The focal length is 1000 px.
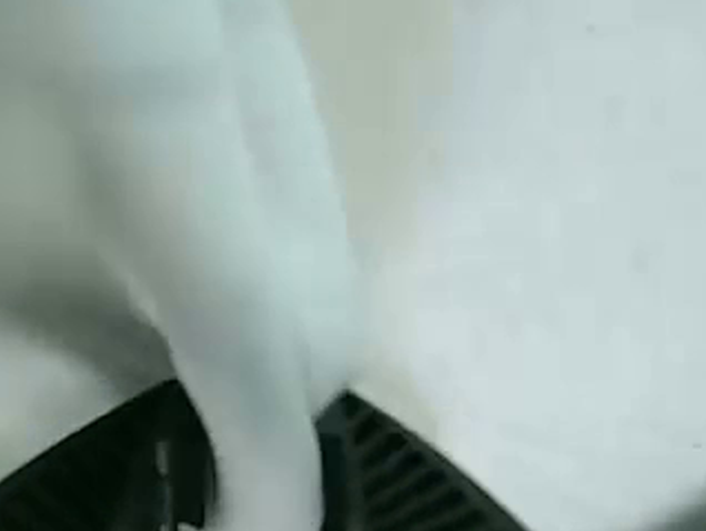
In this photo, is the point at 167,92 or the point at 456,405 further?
the point at 456,405

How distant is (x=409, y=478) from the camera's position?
4.34 inches

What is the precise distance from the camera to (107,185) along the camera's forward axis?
0.385ft

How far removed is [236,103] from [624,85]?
4.3cm

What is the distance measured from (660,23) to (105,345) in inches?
3.04

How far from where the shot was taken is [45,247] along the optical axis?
123 millimetres

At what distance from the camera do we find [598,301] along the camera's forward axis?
5.09 inches

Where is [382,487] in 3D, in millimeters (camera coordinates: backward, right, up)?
(-110, 3, -24)

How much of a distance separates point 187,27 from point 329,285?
3.6cm

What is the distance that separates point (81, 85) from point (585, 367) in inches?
2.89

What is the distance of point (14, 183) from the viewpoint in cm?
11.9

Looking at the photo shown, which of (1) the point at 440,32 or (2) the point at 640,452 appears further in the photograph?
(2) the point at 640,452

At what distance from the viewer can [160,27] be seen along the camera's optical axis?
10.8 centimetres

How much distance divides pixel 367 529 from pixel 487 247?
0.04 metres

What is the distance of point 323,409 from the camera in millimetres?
131

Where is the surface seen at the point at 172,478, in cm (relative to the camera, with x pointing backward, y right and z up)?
(-11.8, -2.2, -2.6)

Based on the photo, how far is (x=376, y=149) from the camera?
0.391 feet

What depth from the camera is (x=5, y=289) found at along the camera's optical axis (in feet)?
0.42

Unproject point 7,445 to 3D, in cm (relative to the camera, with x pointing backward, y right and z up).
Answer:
(-13.9, -4.9, -2.6)

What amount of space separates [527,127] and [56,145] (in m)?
0.06
